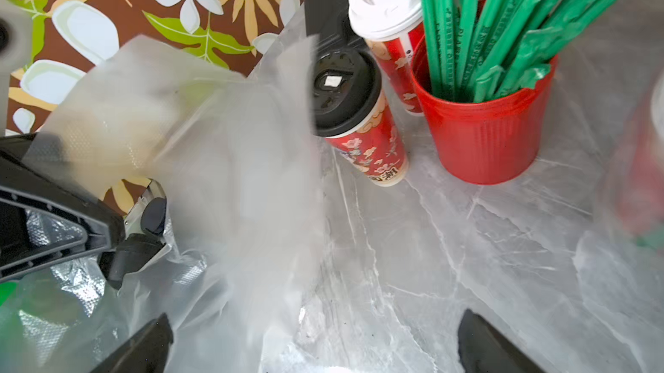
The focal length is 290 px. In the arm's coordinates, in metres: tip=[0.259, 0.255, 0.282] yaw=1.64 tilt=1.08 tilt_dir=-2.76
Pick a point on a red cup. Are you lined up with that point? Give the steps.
Red cup: at (486, 135)
Going straight down, the gripper lands at: (439, 346)
Gap right in the picture ≈ 0.086 m
Gap up in the picture ≈ 0.148 m
Picture right, in the arm's axes = (cos(yaw), sin(yaw)) = (cos(1.64), sin(1.64)) = (-0.069, 0.998)
Picture up, in the arm's axes = (-sin(yaw), cos(yaw)) = (-0.998, -0.069)
Move = gap right * picture right + gap up * picture up = 0.086 * (-0.069, 0.998) + 0.148 * (-0.998, -0.069) = (-0.154, 0.076) m
Goal = tip + move = (0.259, 0.255) + (-0.154, 0.076) = (0.105, 0.331) m
Length of the move = sqrt((-0.154)^2 + 0.076^2) = 0.172 m
Lined up (within 0.02 m)? 0.172 >= 0.02, so no
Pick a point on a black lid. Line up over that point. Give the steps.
Black lid: at (347, 76)
Going straight down, the gripper lands at: (439, 346)
Gap right in the picture ≈ -0.010 m
Gap up in the picture ≈ 0.199 m
Picture right, in the arm's axes = (cos(yaw), sin(yaw)) = (cos(1.64), sin(1.64)) = (-0.069, 0.998)
Picture up, in the arm's axes = (-sin(yaw), cos(yaw)) = (-0.998, -0.069)
Move = gap right * picture right + gap up * picture up = -0.010 * (-0.069, 0.998) + 0.199 * (-0.998, -0.069) = (-0.198, -0.024) m
Goal = tip + move = (0.259, 0.255) + (-0.198, -0.024) = (0.061, 0.231) m
Length of the move = sqrt((-0.198)^2 + (-0.024)^2) = 0.199 m
Already lined up (within 0.02 m)? 0.199 >= 0.02, so no
